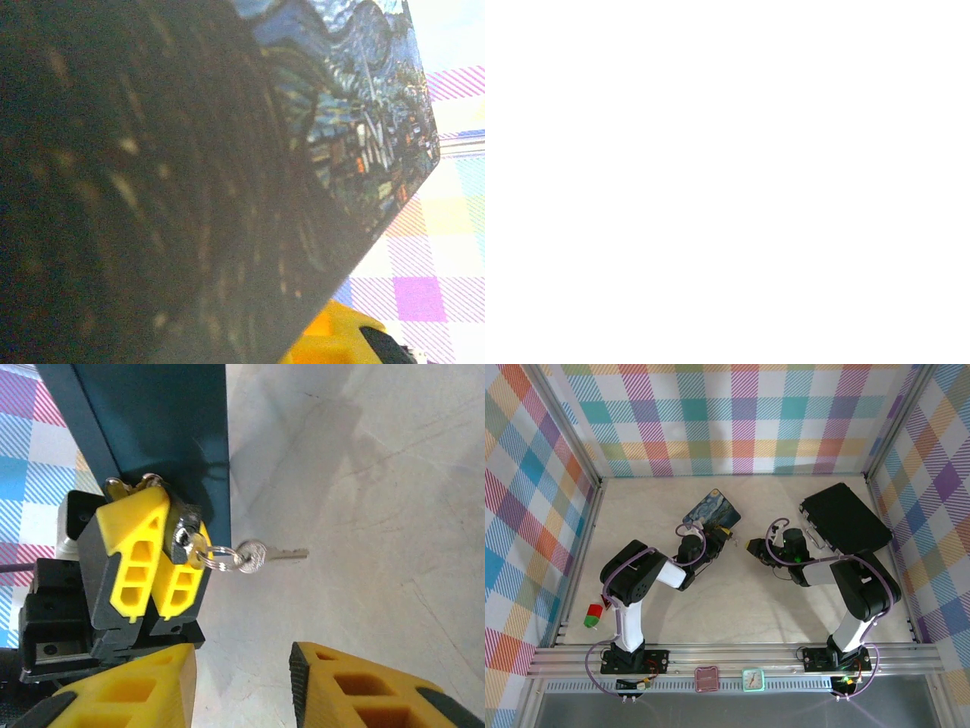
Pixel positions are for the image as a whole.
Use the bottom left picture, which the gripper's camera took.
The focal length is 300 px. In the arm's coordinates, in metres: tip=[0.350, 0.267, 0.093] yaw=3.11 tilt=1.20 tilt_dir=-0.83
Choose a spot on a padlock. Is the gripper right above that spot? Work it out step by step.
Padlock: pixel (183, 526)
Where the gripper would land: (403, 649)
Offset right in the picture: about -0.040 m
Offset up in the picture: about 0.055 m
Picture right, in the arm's axes = (cos(yaw), sin(yaw)) = (cos(3.11), sin(3.11)) = (-1.000, 0.032)
Picture up, in the arm's axes = (-sin(yaw), cos(yaw)) = (-0.032, -1.000)
Move = offset right * picture right + offset up * picture up = -0.040 * (-1.000, 0.032) + 0.055 * (-0.032, -1.000) = (0.038, -0.056) m
Goal = tip + move = (0.350, 0.267) + (0.038, -0.056) = (0.388, 0.211) m
Length of the move = sqrt(0.038^2 + (-0.056)^2) = 0.068 m
Lined up (within 0.02 m)? 0.068 >= 0.02, so no
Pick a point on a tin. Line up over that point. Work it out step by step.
Tin: pixel (152, 417)
Where the gripper would land: (403, 649)
Offset right in the picture: about -0.033 m
Offset up in the picture: about 0.103 m
Picture right, in the arm's axes = (cos(yaw), sin(yaw)) = (cos(3.11), sin(3.11)) = (-1.000, 0.032)
Picture up, in the arm's axes = (-sin(yaw), cos(yaw)) = (-0.032, -1.000)
Move = offset right * picture right + offset up * picture up = -0.033 * (-1.000, 0.032) + 0.103 * (-0.032, -1.000) = (0.030, -0.104) m
Goal = tip + move = (0.350, 0.267) + (0.030, -0.104) = (0.380, 0.163) m
Length of the move = sqrt(0.030^2 + (-0.104)^2) = 0.108 m
Lined up already (within 0.02 m)? 0.108 >= 0.02, so no
